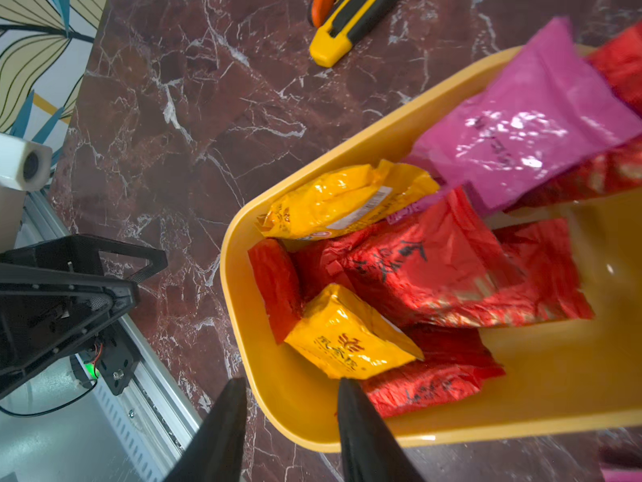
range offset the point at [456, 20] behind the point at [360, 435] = 14 centimeters
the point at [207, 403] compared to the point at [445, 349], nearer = the point at [445, 349]
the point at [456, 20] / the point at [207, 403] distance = 40 centimeters
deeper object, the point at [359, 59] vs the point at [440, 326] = the point at [359, 59]
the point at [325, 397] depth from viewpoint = 21 centimeters
